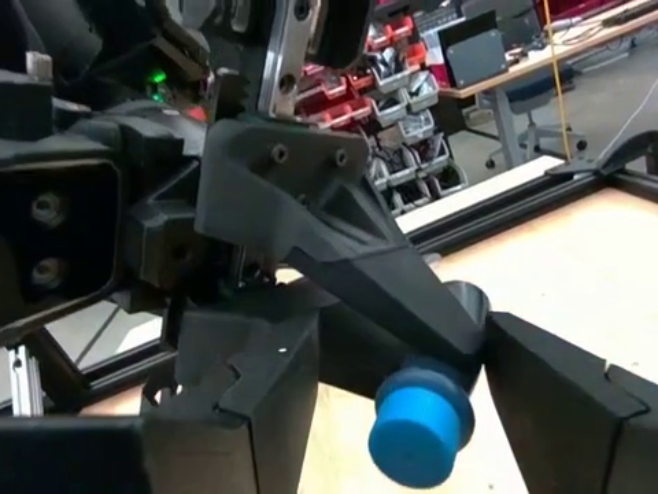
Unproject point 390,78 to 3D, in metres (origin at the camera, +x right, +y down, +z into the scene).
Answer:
(0.280, -0.764, 2.002)

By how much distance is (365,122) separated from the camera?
6.926 ft

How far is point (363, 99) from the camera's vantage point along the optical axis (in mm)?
2058

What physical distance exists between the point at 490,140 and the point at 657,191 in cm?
317.0

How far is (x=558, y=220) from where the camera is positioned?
512 millimetres

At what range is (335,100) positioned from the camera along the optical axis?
209.8 cm

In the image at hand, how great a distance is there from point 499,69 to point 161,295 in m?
2.16

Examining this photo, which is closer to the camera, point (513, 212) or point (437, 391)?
point (437, 391)

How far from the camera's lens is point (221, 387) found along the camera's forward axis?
67mm

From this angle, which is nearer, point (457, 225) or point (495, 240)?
point (495, 240)

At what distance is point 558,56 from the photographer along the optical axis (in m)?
1.89

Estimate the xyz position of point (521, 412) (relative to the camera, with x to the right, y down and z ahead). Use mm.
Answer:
(37, 32, 83)

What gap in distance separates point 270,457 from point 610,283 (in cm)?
40.9

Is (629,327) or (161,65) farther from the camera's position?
(629,327)

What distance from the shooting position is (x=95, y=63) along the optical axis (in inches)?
6.58

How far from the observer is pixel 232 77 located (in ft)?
0.40

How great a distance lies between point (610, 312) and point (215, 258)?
34.6 centimetres
